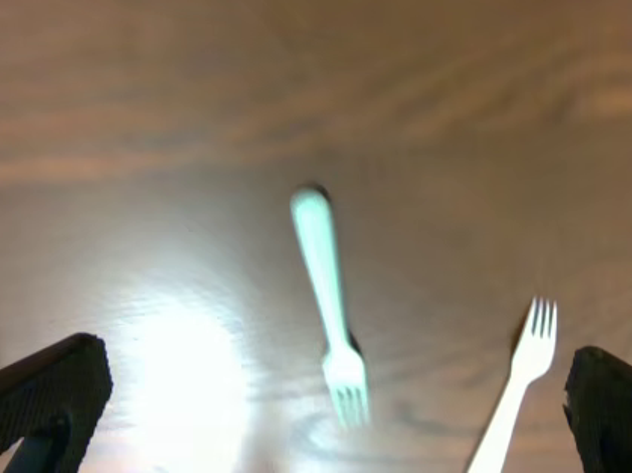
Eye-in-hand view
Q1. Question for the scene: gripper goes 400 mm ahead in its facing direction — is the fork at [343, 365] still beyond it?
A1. No.

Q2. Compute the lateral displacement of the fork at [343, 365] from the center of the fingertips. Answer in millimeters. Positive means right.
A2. +5

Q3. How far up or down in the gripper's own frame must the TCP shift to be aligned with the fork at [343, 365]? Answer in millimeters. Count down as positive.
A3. +168

